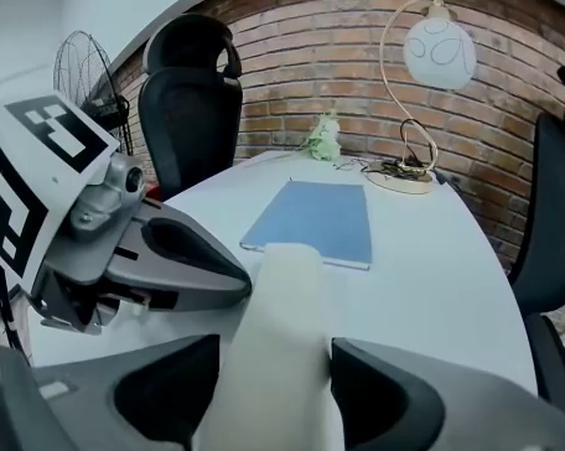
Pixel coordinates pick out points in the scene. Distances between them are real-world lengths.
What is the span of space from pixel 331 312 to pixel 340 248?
0.251 ft

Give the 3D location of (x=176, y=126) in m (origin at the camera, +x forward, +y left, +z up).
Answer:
(0.340, 0.216, 0.208)

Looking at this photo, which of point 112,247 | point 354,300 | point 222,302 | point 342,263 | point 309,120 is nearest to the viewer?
point 112,247

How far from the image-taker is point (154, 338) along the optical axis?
125 mm

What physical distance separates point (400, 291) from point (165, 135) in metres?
0.446

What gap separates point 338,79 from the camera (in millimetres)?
525

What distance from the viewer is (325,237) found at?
0.219 m

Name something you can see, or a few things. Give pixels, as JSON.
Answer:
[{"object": "cream glasses case", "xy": [278, 304]}]

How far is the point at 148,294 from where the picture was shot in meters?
0.091

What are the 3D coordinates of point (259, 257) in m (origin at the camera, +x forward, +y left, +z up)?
(0.206, 0.026, -0.035)

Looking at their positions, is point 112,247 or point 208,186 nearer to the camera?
point 112,247

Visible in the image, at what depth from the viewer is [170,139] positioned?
13.10 inches

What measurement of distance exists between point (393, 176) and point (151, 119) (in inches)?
18.50

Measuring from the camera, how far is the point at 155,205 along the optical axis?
0.136m

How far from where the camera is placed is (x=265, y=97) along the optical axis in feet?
2.160

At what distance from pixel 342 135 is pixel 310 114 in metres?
0.136

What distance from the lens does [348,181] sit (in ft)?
1.293

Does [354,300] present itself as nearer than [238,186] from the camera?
Yes
